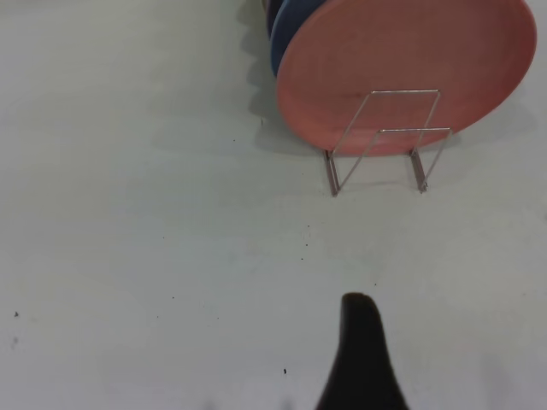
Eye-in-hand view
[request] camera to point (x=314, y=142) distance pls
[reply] Approximately 16.9 in.
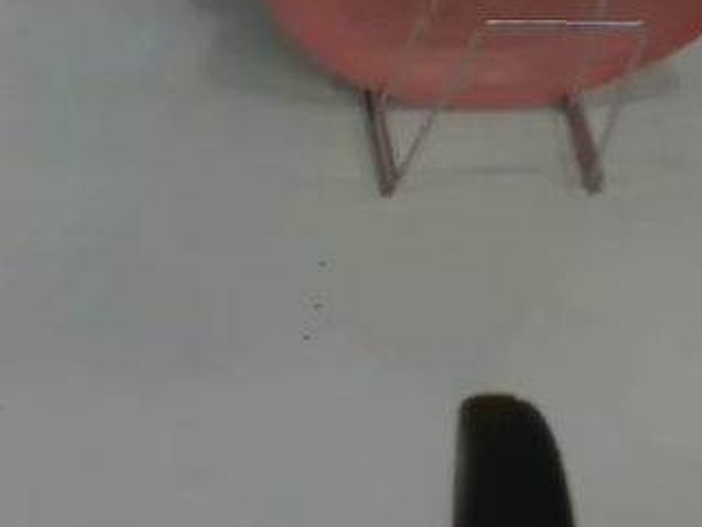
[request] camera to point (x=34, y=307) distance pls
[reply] Approximately 17.4 in.
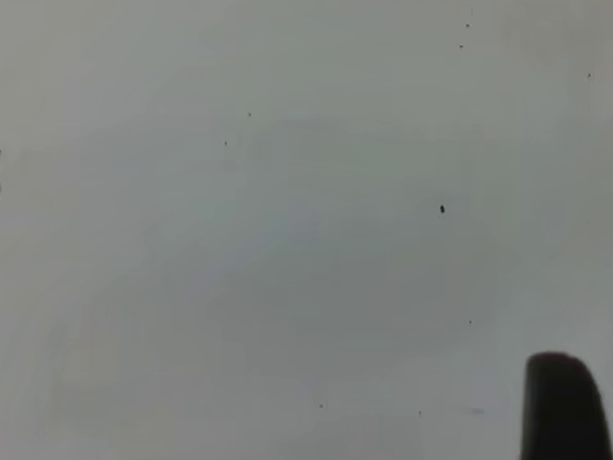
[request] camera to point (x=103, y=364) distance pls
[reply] Approximately 16.6 in.
